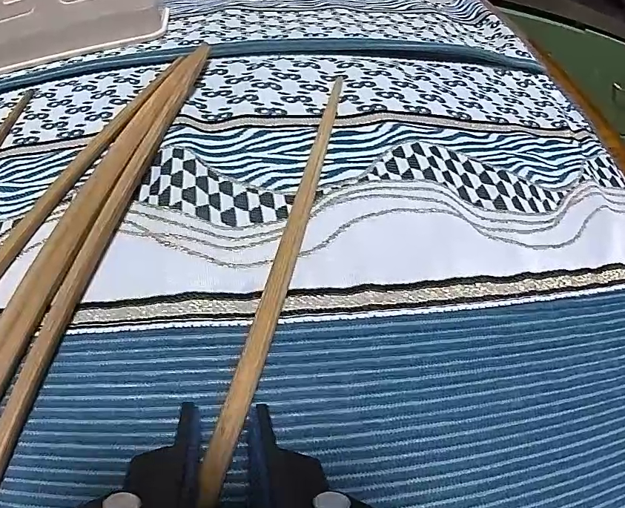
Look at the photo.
The actual distance between the point at x=70, y=389 and the point at x=308, y=305 is close to 82 millimetres.
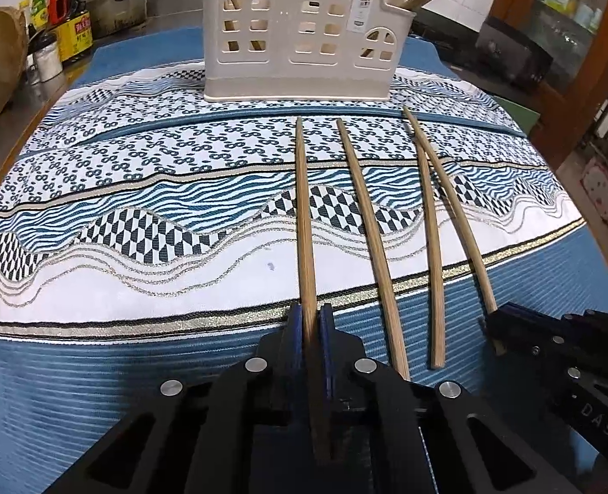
The actual distance between the point at x=137, y=195 and the point at x=194, y=265 is close to 69 millimetres.
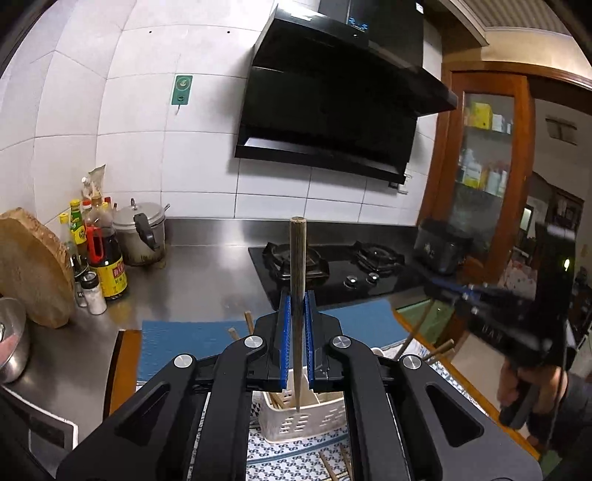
The actual distance between the point at x=225, y=173 and the point at x=192, y=362 is close to 904 millimetres.
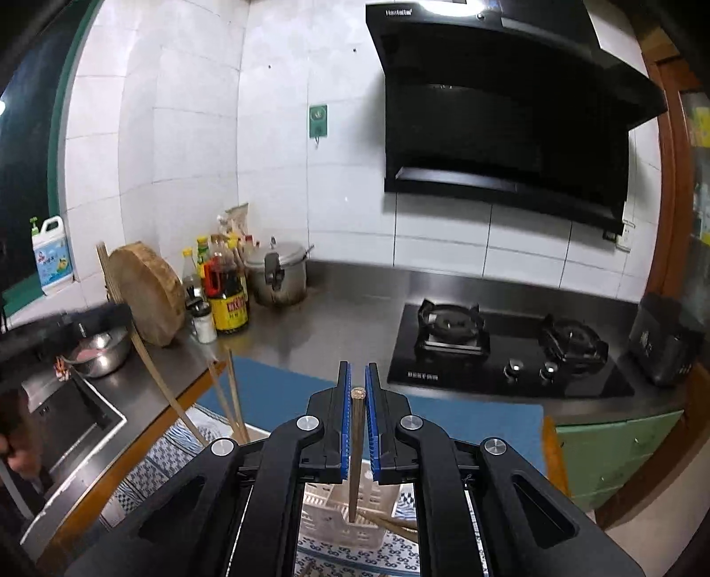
The actual distance between the point at x=258, y=294 and the point at x=144, y=266 is close to 414 millimetres.
